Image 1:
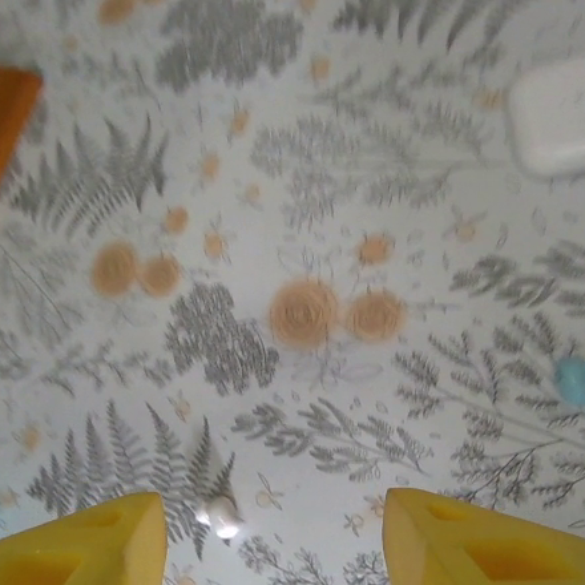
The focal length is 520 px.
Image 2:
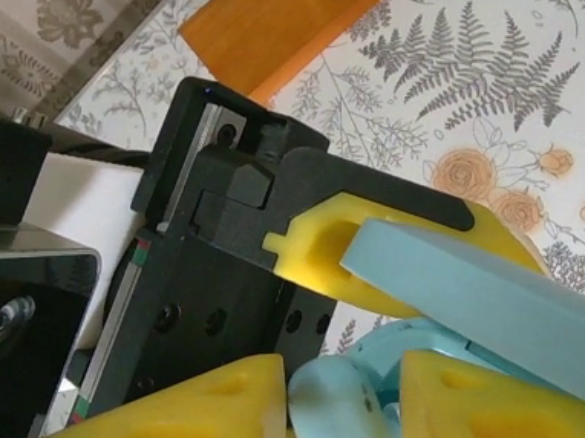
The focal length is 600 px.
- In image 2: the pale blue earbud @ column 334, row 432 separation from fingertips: 0.9 cm
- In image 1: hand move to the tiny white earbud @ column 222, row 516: 2.4 cm left, then 14.0 cm down, then 13.6 cm forward
